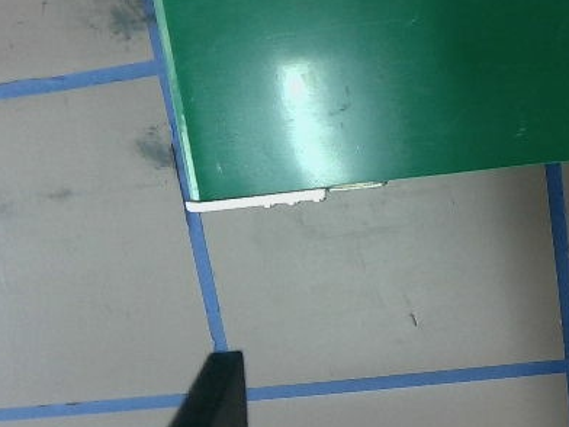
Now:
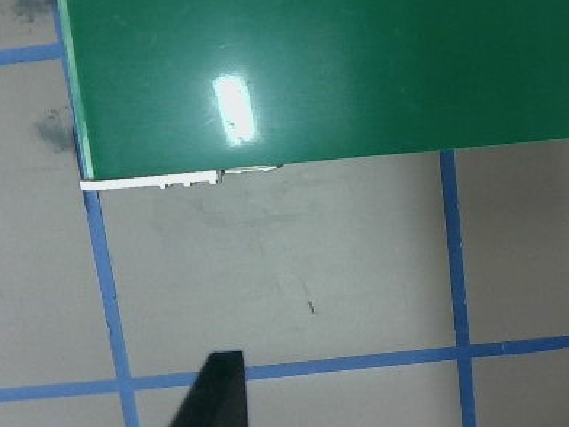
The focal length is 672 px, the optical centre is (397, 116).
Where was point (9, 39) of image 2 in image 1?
[107, 58]
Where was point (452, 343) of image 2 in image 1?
[560, 356]
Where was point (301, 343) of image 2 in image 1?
[404, 356]
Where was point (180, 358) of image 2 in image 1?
[284, 369]
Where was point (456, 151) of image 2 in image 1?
[562, 159]
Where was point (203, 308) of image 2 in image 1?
[305, 321]
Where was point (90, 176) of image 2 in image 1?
[196, 197]
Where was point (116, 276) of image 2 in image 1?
[219, 290]
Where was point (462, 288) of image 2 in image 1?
out of view
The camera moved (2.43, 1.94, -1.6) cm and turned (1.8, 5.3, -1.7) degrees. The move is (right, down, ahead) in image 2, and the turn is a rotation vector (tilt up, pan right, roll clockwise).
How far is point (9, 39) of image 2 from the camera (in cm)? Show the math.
Same point in image 1: (107, 58)
Lens distortion: small
Without the rotation = (107, 58) rotated by (-1.8, -5.3, 1.7) degrees = (32, 67)
Parallax in y = 67 - 39 = 28 px
Pixels from centre = 67 - 116 = -49 px
Depth = (focal length × move down - pixels from centre × move ahead) / parallax = (672 × 1.94 - (-49) × (-1.6)) / 28 = (1303.68 - 78.4) / 28 = 1225.28 / 28 = 43.8 cm
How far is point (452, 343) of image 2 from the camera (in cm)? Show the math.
Same point in image 1: (560, 356)
Lens distortion: small
Without the rotation = (560, 356) rotated by (-1.8, -5.3, 1.7) degrees = (490, 379)
Parallax in x = 490 - 452 = 38 px
Pixels from centre = 490 - 397 = 93 px
Depth = (focal length × move right - pixels from centre × move ahead) / parallax = (672 × 2.43 - 93 × (-1.6)) / 38 = (1632.96 - (-148.8)) / 38 = 1781.76 / 38 = 46.9 cm
